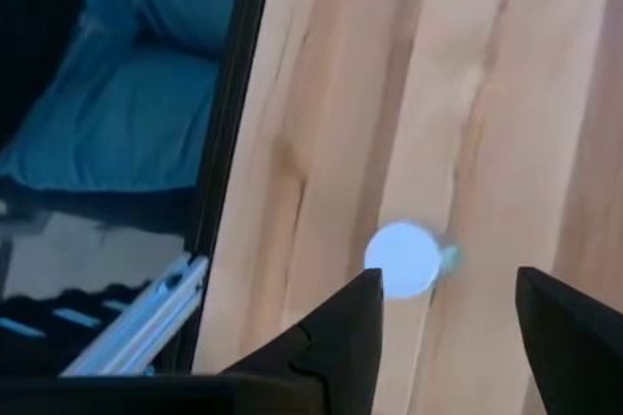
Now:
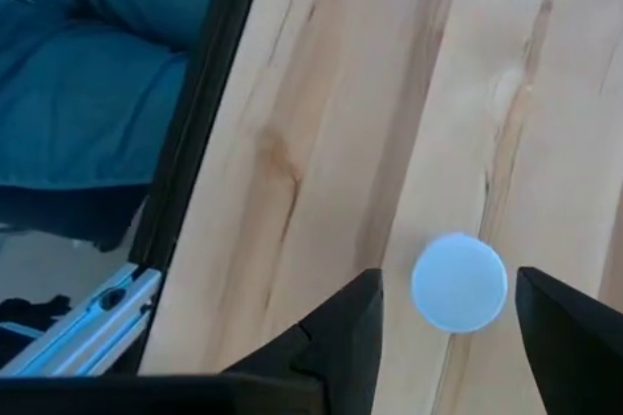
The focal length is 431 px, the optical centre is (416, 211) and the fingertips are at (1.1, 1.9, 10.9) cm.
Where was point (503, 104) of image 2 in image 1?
[466, 100]
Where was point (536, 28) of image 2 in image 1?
[494, 28]
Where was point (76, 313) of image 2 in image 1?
[148, 292]
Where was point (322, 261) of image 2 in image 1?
[326, 248]
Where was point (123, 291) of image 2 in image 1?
[181, 274]
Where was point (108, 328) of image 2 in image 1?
[170, 303]
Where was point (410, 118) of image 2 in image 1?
[390, 119]
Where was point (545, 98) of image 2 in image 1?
[504, 92]
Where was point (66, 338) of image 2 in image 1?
[142, 312]
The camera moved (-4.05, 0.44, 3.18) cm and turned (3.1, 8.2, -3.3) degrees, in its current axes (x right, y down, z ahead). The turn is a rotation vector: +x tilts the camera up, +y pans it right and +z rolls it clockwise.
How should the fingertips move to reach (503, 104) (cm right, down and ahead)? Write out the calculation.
Same point in image 1: (466, 100)
Lens distortion: small
With the camera's turn undone = (466, 100) rotated by (-3.1, -8.2, 3.3) degrees = (409, 127)
Parallax in x = 409 - 503 = -94 px
Pixels from centre = 409 - 416 = -7 px
Depth = (focal length * move right - pixels from centre * move ahead) / parallax = (431 * (-4.05) - (-7) * 3.18) / (-94) = (-1745.55 - (-22.26)) / (-94) = -1723.29 / (-94) = 18.3 cm
Right of the camera = (x - centre x) * depth / focal length = (503 - 416) * 18.3 / 431 = 3.7 cm
Down from the camera = (y - centre y) * depth / focal length = (104 - 211) * 18.3 / 431 = -4.5 cm
From the fingertips = (right, down, depth) - fingertips = (3.7, -4.5, 18.3) - (1.1, 1.9, 10.9) = (2.6, -6.4, 7.4) cm
Between the fingers? no
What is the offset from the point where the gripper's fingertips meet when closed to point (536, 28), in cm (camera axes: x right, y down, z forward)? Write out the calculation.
Same point in image 1: (494, 28)
Lens distortion: small
With the camera's turn undone = (494, 28) rotated by (-3.1, -8.2, 3.3) degrees = (440, 61)
Parallax in x = 440 - 536 = -96 px
Pixels from centre = 440 - 416 = 24 px
Depth = (focal length * move right - pixels from centre * move ahead) / parallax = (431 * (-4.05) - 24 * 3.18) / (-96) = (-1745.55 - 76.32) / (-96) = -1821.87 / (-96) = 19.0 cm
Right of the camera = (x - centre x) * depth / focal length = (536 - 416) * 19.0 / 431 = 5.3 cm
Down from the camera = (y - centre y) * depth / focal length = (28 - 211) * 19.0 / 431 = -8.1 cm
From the fingertips = (right, down, depth) - fingertips = (5.3, -8.1, 19.0) - (1.1, 1.9, 10.9) = (4.2, -10.0, 8.1) cm
Between the fingers? no
